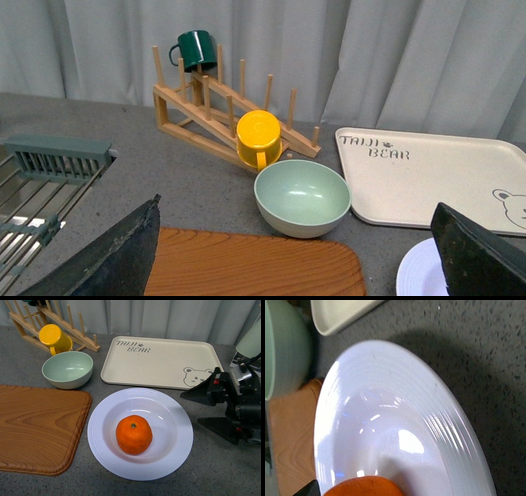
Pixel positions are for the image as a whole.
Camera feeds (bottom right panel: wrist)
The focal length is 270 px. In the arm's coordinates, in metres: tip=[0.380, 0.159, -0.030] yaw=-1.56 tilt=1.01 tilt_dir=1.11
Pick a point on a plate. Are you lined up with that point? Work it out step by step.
Plate: at (470, 485)
Going straight down, the gripper lands at: (474, 474)
Error right in the image ~ -0.003 m
Error up in the image ~ -0.006 m
Image right, in the arm's axes = (cos(yaw), sin(yaw)) = (cos(-1.56), sin(-1.56)) = (0.011, -1.000)
Image up, in the arm's axes = (-sin(yaw), cos(yaw)) = (1.000, 0.011)
Move = error right * image right + error up * image up = -0.003 * (0.011, -1.000) + (-0.006) * (1.000, 0.011) = (-0.006, 0.003) m
Goal = tip + move = (0.380, 0.159) + (-0.006, 0.003) = (0.374, 0.162) m
Length of the move = sqrt((-0.006)**2 + 0.003**2) = 0.007 m
Lined up (within 0.02 m)? 0.007 < 0.02, so yes
